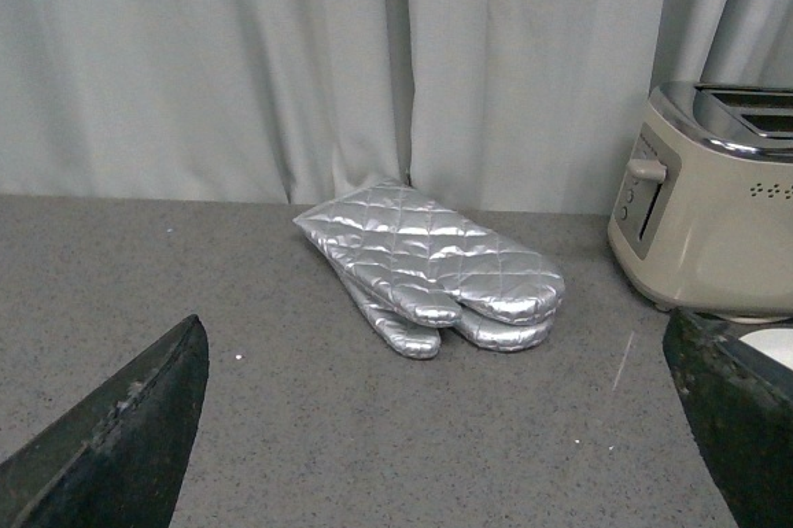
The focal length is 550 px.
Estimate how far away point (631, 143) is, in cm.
63.1
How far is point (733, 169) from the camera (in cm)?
43.9
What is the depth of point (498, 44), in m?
0.588
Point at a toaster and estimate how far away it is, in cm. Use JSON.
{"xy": [712, 229], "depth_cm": 47.2}
